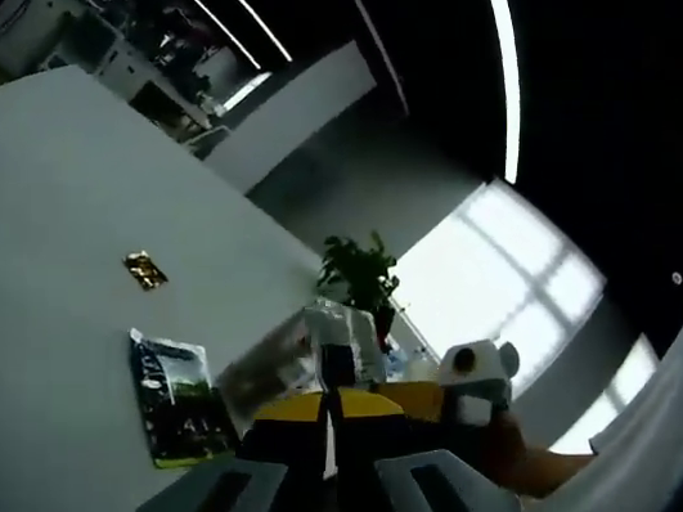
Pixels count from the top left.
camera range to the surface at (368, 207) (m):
3.066
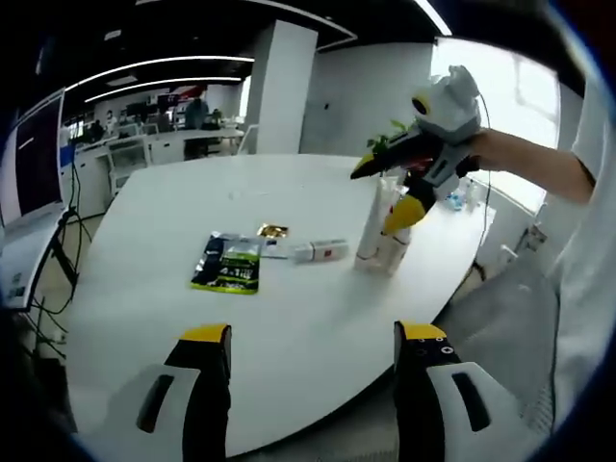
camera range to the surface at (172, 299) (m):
0.252
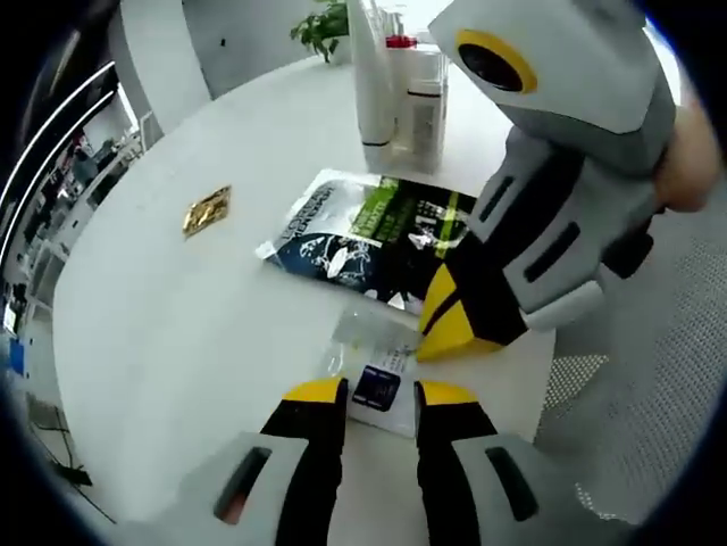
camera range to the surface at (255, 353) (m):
0.139
